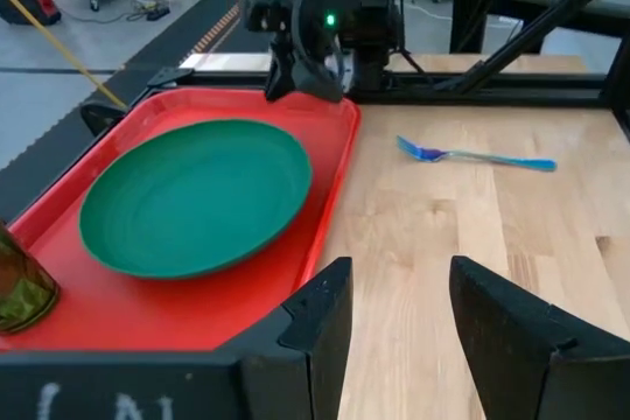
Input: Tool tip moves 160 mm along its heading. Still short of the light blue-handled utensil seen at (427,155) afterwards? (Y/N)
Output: Y
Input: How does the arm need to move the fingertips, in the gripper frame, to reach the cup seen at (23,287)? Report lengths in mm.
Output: Left: 320 mm, down: 123 mm and forward: 198 mm
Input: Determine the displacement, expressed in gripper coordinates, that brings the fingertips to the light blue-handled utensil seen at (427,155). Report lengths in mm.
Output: Right: 70 mm, down: 41 mm and forward: 390 mm
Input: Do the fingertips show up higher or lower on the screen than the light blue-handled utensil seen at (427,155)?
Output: Lower
